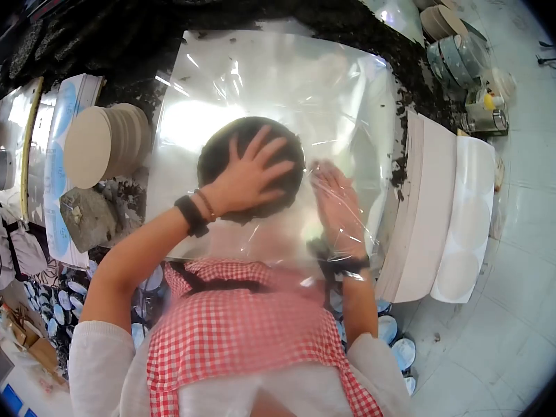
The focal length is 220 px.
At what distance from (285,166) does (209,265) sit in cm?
22.8

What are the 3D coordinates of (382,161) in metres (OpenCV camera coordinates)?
(0.249, -0.111, 0.461)

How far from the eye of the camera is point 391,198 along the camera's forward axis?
46.9cm

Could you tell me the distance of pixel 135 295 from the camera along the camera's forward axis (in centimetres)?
70.8

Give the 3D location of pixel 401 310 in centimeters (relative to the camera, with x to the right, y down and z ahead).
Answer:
(61.7, 49.9, 84.5)

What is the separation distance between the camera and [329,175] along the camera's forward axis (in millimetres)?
395

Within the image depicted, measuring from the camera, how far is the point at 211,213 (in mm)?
304

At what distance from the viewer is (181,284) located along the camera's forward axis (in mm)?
368

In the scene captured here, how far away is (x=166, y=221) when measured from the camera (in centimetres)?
27.2

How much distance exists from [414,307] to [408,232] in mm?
602

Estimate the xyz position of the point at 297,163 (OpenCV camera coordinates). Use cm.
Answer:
(3.1, -7.3, 34.4)

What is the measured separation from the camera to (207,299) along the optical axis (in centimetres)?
22.5

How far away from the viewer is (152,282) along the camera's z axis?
0.700 meters

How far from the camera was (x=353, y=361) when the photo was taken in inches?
9.69
